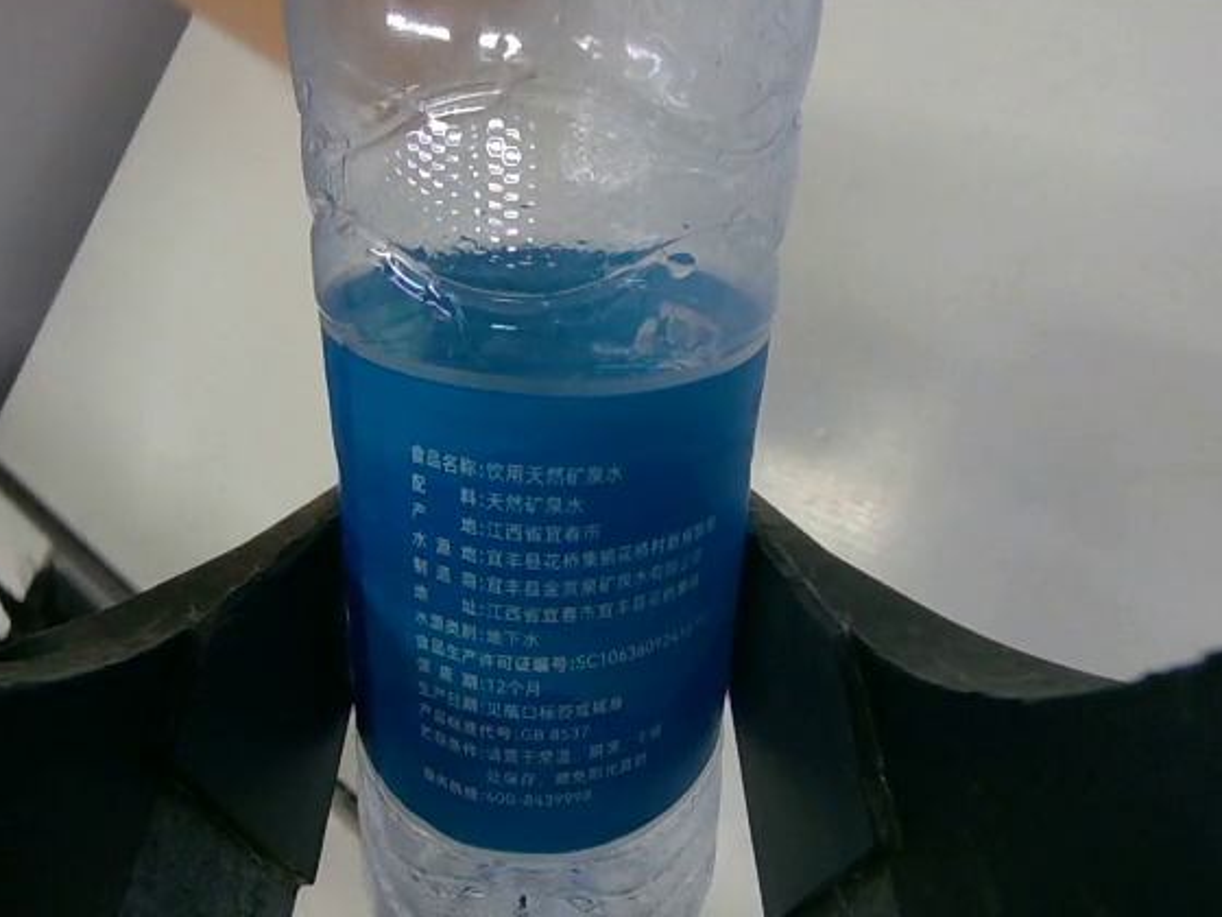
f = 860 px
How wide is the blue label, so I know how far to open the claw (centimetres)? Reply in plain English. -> The estimated width of the blue label is 5.0 centimetres.
